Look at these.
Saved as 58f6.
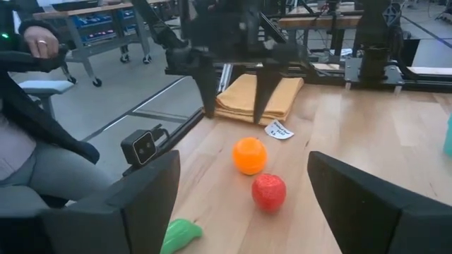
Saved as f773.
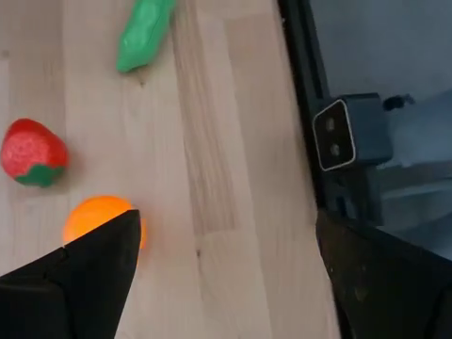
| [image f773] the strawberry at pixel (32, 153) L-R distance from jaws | left: 11.7 centimetres |
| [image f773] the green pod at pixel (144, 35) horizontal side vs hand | left |
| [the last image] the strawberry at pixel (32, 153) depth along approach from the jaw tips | 9.6 centimetres |
